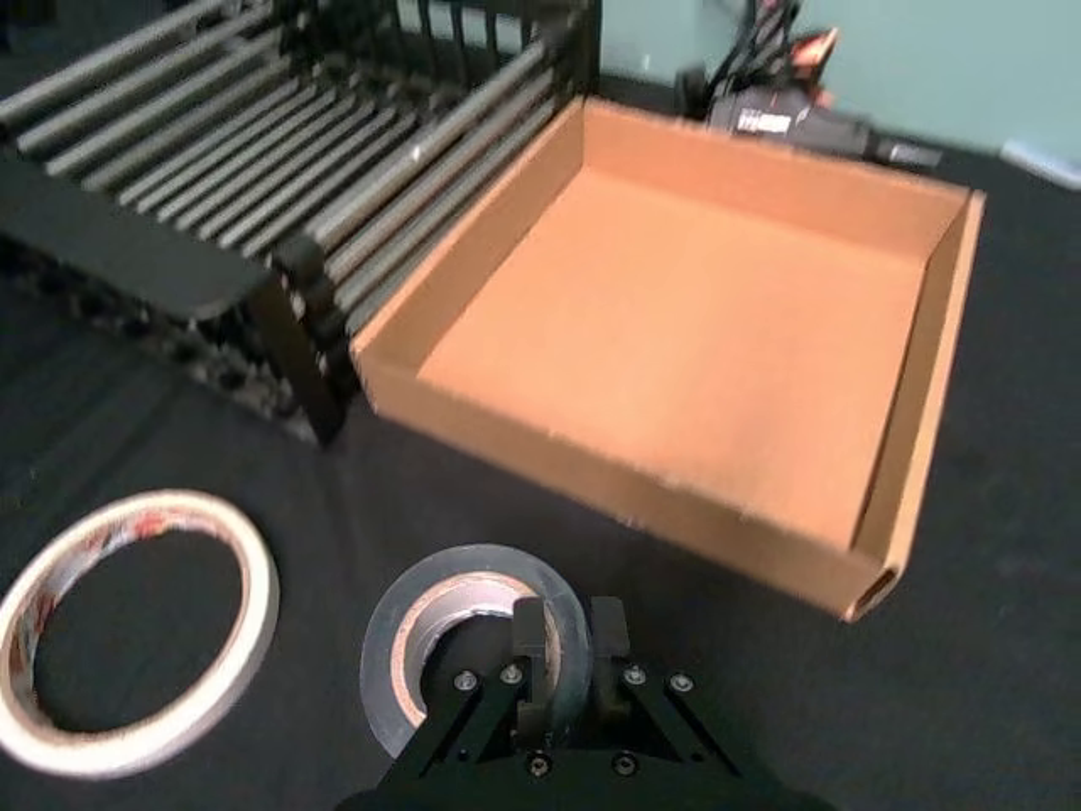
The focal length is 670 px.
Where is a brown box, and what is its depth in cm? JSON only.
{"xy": [684, 325], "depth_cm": 30.5}
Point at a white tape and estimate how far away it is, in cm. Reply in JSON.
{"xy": [125, 751], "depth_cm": 19.5}
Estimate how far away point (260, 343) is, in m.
0.220
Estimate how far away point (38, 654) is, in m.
0.226
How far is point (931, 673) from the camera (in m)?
0.210
